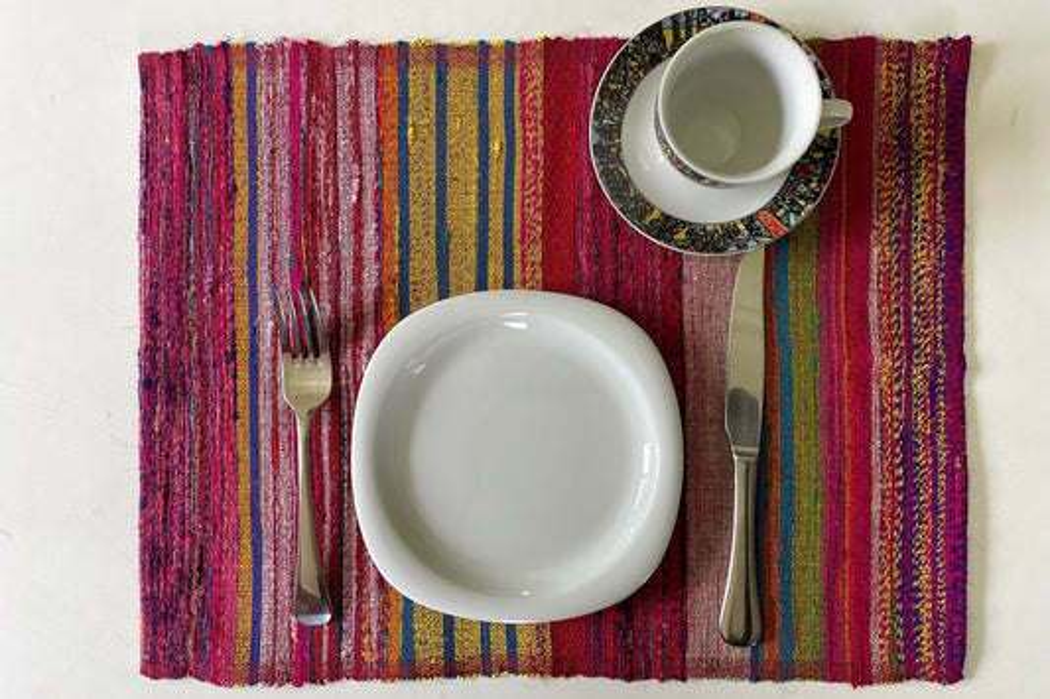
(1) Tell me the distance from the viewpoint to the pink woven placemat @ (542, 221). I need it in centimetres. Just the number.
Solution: 60.4
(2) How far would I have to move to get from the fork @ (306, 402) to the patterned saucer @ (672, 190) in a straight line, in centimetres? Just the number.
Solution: 23.8
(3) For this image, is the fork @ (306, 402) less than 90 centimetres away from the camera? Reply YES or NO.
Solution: YES
